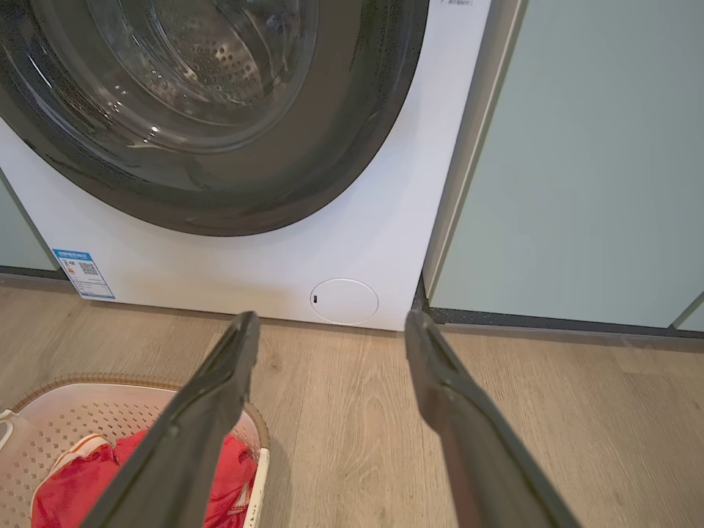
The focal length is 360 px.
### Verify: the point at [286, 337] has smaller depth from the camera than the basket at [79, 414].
No.

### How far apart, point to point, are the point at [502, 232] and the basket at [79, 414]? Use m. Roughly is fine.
Roughly 0.57 m.

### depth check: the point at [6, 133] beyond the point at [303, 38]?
Yes.

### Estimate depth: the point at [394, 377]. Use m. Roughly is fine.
Roughly 0.60 m.

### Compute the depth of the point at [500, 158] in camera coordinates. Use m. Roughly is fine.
Roughly 0.43 m.

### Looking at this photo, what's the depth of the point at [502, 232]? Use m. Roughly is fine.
Roughly 0.50 m.

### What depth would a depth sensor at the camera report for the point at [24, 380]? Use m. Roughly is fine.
Roughly 0.53 m.

